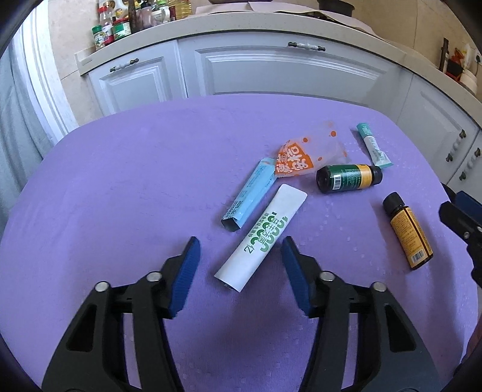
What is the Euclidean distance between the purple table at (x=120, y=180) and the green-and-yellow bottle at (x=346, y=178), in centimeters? 22.1 centimeters
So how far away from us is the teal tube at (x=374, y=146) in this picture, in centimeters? 17.8 centimeters
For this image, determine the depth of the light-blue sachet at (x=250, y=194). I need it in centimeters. 13.7 centimeters
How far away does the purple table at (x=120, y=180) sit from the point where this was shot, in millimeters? 170 millimeters
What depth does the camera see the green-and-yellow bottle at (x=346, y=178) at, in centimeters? 13.6 centimeters
